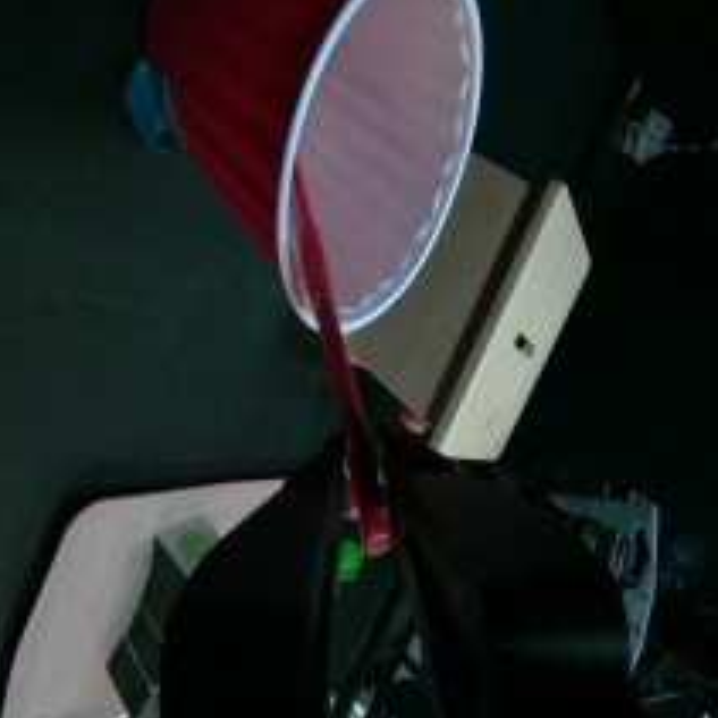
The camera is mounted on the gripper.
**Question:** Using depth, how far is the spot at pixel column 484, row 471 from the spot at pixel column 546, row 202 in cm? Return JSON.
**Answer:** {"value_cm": 44.3}

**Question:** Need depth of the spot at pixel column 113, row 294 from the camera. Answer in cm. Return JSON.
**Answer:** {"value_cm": 24.7}

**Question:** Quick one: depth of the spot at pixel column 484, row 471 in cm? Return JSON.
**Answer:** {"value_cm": 72.8}

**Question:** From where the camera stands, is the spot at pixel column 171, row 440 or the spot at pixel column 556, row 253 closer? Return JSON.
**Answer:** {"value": "spot at pixel column 171, row 440"}

